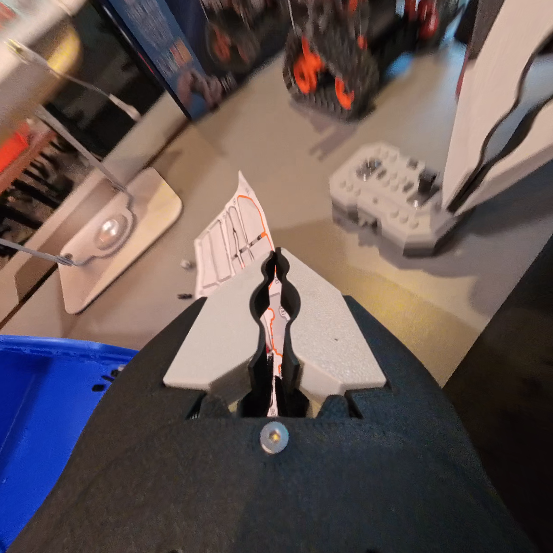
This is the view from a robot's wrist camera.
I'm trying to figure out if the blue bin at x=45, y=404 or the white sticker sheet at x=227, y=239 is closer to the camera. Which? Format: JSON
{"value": "white sticker sheet"}
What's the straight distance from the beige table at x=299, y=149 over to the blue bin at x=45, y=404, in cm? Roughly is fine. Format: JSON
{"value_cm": 43}
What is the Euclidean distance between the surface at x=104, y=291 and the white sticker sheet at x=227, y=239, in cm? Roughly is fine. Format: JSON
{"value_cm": 24}
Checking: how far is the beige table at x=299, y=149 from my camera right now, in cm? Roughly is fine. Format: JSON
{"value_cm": 28}
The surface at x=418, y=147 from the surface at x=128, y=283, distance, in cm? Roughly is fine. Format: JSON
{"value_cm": 37}
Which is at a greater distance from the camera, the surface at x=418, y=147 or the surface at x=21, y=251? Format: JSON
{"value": "surface at x=21, y=251"}
